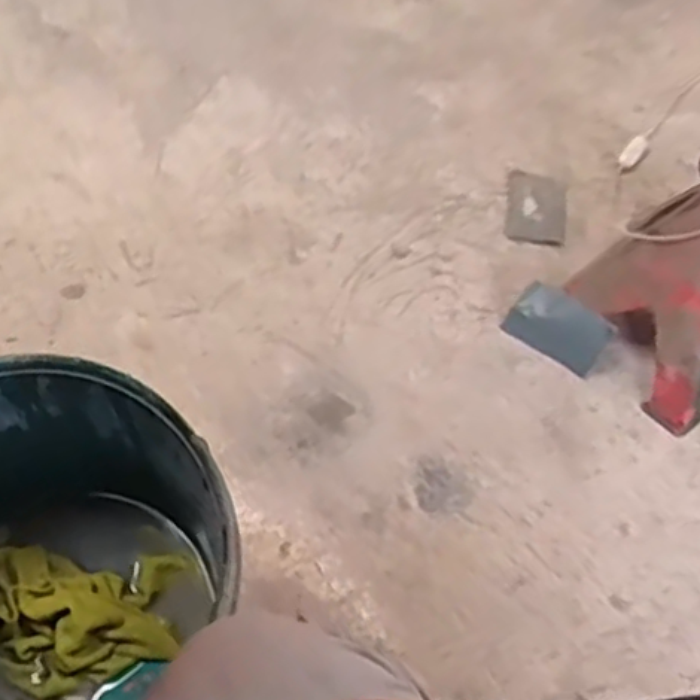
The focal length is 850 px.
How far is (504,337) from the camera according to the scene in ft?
3.46

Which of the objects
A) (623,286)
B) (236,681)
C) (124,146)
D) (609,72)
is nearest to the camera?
(236,681)

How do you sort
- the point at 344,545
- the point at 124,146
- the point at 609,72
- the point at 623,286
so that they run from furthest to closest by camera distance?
the point at 609,72, the point at 124,146, the point at 623,286, the point at 344,545

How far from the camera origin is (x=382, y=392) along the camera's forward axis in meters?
1.00

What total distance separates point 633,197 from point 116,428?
2.745 feet

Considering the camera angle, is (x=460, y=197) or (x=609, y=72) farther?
(x=609, y=72)

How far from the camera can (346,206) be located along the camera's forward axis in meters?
1.14

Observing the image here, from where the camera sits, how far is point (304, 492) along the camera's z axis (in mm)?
931

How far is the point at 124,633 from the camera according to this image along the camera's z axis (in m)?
0.73

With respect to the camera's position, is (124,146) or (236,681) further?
(124,146)

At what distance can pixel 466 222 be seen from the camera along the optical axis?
45.08 inches

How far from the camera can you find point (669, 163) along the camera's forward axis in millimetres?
1251

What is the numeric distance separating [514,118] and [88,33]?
2.068 feet

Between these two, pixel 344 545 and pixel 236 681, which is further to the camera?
pixel 344 545

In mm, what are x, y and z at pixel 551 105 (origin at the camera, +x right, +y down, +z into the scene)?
(277, -343, 1291)

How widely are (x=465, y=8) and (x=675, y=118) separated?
0.35 m

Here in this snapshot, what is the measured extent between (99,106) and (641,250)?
0.74 m

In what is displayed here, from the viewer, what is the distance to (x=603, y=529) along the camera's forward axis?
0.94 metres

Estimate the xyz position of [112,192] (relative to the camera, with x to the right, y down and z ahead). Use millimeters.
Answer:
(-321, -210, 1122)

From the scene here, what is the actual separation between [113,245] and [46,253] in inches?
3.45

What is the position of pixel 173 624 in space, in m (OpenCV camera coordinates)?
(-0.161, 0.251, 0.741)

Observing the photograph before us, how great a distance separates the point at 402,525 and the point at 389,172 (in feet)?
1.60

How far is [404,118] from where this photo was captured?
4.014ft
